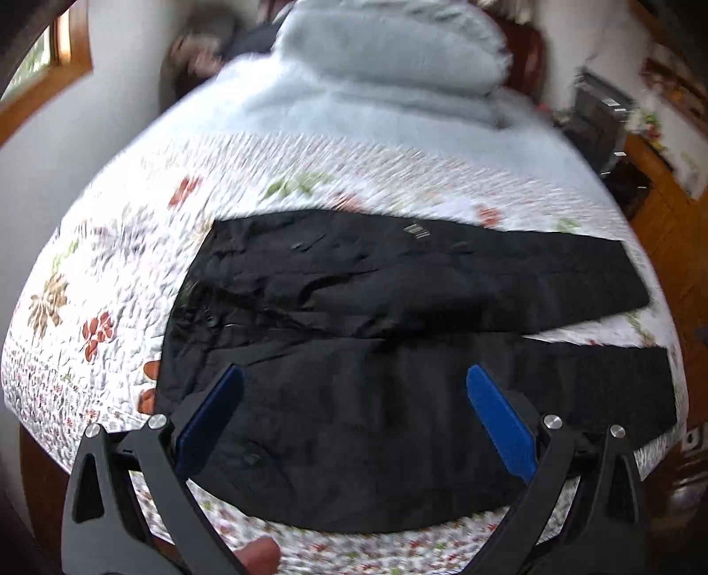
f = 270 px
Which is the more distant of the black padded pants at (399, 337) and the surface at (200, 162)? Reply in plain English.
Given the black padded pants at (399, 337) and the surface at (200, 162), the farther one from the lens is the surface at (200, 162).

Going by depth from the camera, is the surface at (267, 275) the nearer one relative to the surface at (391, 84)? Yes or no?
yes

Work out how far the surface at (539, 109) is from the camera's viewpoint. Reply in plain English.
The depth of the surface at (539, 109) is 45.3 inches.

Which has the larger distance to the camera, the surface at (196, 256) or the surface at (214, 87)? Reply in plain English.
Ranking the surface at (196, 256) and the surface at (214, 87) by depth, the farther comes out as the surface at (214, 87).

